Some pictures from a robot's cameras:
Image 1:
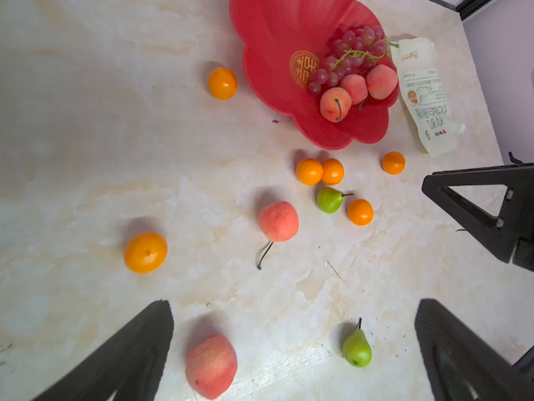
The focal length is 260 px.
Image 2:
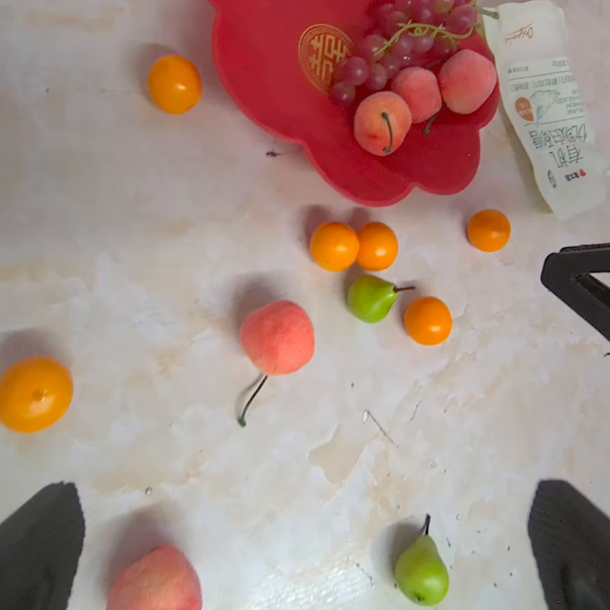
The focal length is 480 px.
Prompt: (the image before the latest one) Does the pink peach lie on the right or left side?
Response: Right.

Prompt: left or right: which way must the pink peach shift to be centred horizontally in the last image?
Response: Left.

